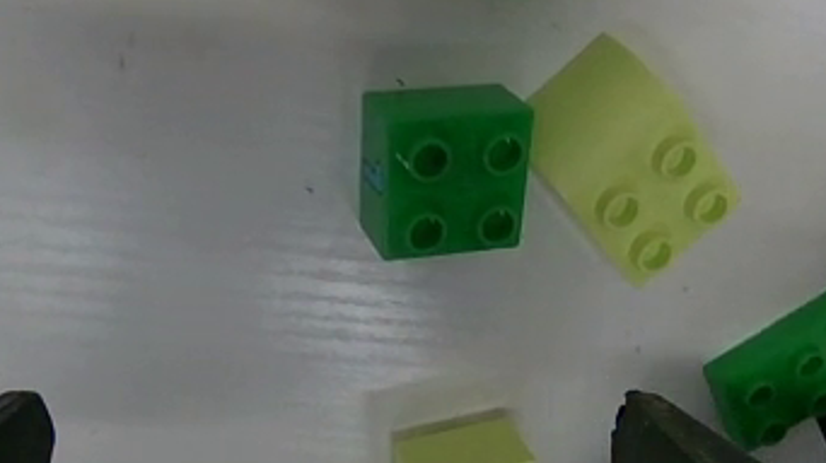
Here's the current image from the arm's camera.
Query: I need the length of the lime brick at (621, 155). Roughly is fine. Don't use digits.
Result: Fifty millimetres
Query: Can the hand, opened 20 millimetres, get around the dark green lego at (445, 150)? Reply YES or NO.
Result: NO
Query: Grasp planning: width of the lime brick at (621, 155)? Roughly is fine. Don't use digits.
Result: Thirty-two millimetres
